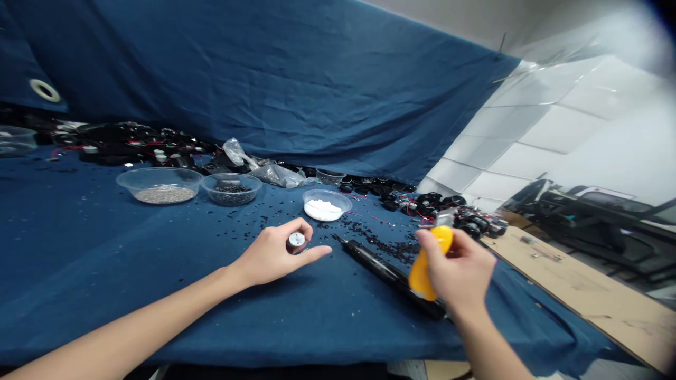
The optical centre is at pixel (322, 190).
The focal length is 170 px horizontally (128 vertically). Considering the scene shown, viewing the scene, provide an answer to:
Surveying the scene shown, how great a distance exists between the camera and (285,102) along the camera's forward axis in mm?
532

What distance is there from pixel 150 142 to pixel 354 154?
2.345 ft

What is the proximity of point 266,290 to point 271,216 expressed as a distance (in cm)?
20.8

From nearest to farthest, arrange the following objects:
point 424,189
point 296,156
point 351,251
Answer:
point 351,251 < point 296,156 < point 424,189

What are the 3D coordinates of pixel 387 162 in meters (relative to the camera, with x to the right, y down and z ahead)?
(0.275, -0.159, 0.713)

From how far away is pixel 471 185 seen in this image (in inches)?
24.35

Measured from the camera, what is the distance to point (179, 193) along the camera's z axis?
40.7cm

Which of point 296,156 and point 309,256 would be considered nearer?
point 309,256

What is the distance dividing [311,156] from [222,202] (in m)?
0.397

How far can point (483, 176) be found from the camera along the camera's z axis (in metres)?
0.592

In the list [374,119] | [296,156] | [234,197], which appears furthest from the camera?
[296,156]

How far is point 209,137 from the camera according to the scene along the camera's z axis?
0.667m

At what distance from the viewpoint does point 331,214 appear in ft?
1.465

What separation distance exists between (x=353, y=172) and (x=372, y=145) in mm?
156

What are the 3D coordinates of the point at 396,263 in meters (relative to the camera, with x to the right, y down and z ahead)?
(0.160, 0.210, 0.363)

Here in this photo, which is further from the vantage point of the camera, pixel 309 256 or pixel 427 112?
pixel 427 112

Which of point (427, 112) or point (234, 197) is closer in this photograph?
point (234, 197)

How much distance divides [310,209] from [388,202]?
1.108 feet

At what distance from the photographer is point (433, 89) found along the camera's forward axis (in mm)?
543

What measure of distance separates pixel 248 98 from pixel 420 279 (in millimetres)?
709

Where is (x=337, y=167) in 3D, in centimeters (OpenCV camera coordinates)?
(6.2, -12.9, 71.6)

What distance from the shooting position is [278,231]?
0.212 m

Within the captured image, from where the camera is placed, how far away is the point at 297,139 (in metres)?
0.608
